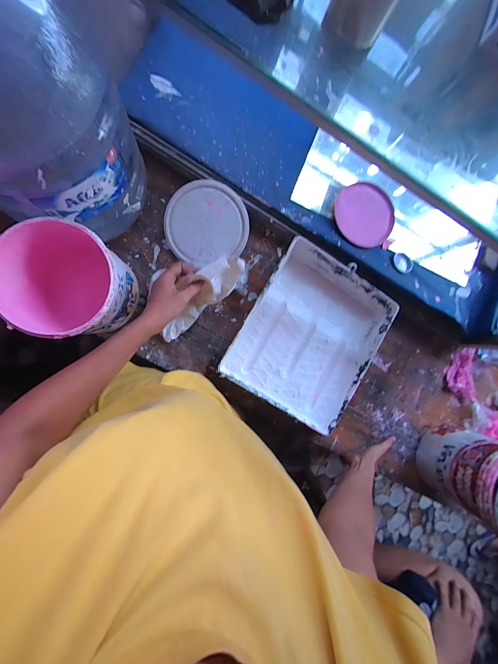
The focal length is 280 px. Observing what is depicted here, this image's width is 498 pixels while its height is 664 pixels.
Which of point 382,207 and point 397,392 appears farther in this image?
point 397,392

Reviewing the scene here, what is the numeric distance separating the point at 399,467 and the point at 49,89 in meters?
0.919

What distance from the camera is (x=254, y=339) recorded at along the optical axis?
630 millimetres

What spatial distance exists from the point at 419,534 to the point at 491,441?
4.282 ft

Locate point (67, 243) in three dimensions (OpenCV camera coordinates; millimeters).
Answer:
(-350, -170, 547)

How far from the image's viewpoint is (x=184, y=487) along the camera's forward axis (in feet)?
0.720

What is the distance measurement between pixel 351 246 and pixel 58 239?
59.4 centimetres

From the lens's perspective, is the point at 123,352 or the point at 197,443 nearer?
the point at 197,443

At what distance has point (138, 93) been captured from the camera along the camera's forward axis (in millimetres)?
581

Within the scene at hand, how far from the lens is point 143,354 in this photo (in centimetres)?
63.1

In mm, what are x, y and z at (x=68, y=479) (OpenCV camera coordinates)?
(-108, 88, 171)

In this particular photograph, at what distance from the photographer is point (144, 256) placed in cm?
62.7

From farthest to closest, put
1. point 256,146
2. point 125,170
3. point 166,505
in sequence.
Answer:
point 256,146 > point 125,170 > point 166,505

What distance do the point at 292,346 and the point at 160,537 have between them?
0.506 metres

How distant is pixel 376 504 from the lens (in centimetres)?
149.7

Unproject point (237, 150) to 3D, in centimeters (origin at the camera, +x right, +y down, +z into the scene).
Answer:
(-2.5, -40.0, 62.8)

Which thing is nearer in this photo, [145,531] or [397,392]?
[145,531]

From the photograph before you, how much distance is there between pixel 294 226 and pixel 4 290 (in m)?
0.544

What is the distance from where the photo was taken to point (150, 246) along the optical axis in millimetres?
629

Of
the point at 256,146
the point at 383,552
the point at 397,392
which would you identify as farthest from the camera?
the point at 383,552

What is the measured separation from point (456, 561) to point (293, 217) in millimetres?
2075

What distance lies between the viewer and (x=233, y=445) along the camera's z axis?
300mm

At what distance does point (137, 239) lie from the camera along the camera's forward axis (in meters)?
0.623
